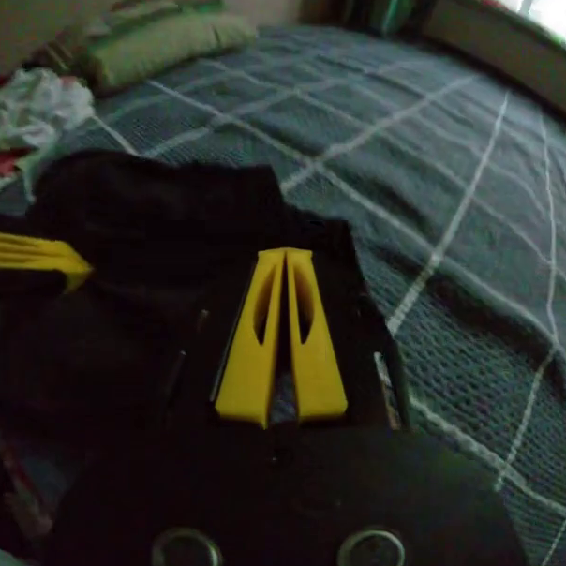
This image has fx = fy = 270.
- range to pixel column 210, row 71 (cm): 48.6
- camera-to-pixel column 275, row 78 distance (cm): 47.1
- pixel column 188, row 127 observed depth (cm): 35.5
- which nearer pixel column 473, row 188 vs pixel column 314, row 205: pixel column 314, row 205
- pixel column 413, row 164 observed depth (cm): 33.5
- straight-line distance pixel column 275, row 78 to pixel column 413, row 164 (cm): 37.4
